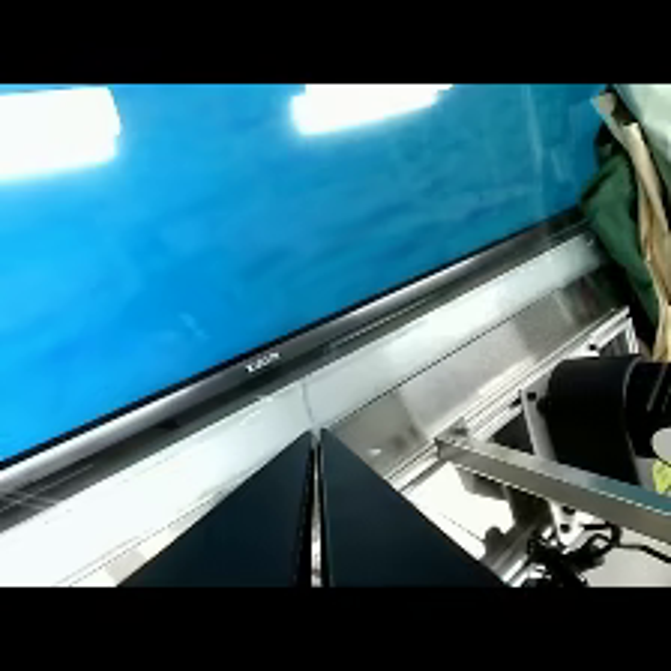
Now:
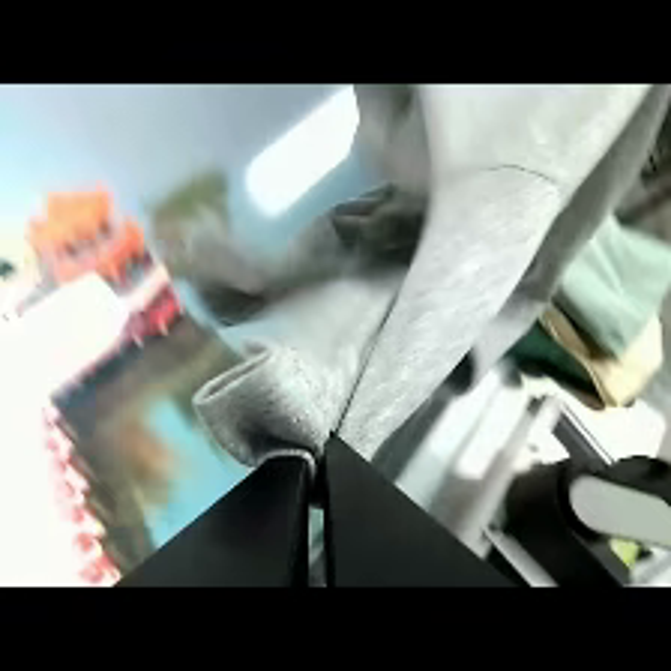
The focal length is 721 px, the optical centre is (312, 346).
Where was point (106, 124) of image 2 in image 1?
out of view
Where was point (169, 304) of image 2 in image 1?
out of view
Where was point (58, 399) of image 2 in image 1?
out of view
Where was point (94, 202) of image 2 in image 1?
out of view
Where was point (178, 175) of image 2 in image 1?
out of view
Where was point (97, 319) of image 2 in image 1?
out of view
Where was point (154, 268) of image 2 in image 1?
out of view
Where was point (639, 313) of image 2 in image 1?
out of view
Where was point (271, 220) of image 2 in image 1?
out of view
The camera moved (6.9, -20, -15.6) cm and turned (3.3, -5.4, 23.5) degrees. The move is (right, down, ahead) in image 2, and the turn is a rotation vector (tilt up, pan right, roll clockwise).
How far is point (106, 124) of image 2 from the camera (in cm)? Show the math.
Same point in image 1: out of view, so can't triangulate
Estimated depth ≈ 71.5 cm
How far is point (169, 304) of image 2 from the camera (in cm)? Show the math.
Same point in image 1: out of view, so can't triangulate
Estimated depth ≈ 68.3 cm
